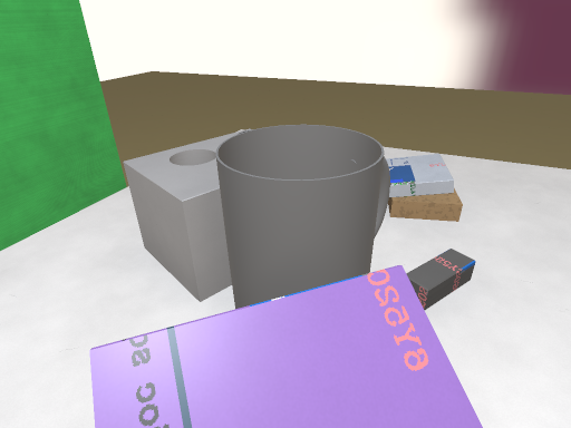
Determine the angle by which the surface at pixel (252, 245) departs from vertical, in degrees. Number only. 0
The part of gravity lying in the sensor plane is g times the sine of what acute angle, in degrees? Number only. 61
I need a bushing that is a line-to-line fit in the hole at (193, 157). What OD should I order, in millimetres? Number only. 36
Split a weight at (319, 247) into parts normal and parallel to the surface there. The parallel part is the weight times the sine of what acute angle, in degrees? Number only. 90
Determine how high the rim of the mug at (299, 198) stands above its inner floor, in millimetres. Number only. 110
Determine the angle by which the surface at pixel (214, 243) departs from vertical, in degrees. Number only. 0
